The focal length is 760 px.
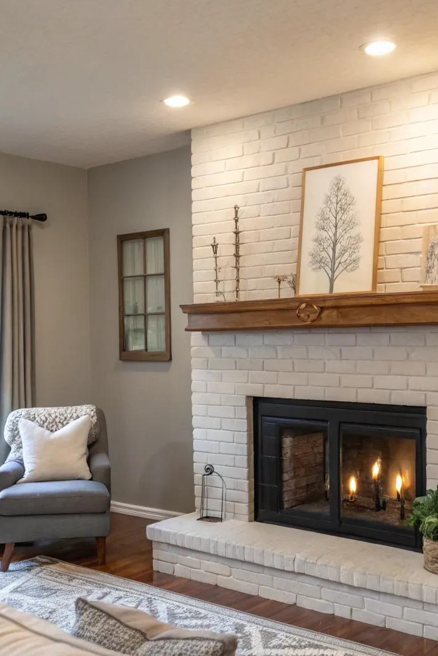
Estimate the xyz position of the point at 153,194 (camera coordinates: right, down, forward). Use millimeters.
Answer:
(-457, -931, 5424)

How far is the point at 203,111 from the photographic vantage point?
172 inches

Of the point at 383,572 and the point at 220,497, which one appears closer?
the point at 383,572

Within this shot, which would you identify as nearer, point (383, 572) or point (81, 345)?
point (383, 572)

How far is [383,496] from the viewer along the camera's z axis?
4008 mm

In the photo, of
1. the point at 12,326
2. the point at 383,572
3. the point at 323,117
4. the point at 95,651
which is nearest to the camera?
the point at 95,651

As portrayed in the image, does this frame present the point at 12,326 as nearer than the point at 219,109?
No

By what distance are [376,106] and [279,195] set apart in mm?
726

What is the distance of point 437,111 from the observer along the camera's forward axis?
3687 millimetres

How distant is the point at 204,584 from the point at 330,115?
260 centimetres

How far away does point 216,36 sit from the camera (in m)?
3.28

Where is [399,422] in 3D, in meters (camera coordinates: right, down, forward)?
(0.92, 0.48, 3.79)

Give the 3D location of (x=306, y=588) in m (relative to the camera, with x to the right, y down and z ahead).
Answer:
(0.43, 1.28, 3.63)

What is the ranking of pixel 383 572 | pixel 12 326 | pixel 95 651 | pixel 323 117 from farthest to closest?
pixel 12 326 → pixel 323 117 → pixel 383 572 → pixel 95 651

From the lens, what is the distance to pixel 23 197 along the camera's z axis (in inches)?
216

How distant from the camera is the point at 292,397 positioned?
13.8 feet

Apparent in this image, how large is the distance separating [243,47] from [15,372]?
2807mm

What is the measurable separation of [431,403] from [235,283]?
144 centimetres

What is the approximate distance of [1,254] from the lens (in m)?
5.21

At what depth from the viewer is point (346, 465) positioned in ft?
13.5

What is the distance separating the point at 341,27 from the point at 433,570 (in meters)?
2.37

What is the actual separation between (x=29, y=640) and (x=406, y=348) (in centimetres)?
278

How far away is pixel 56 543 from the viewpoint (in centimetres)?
494
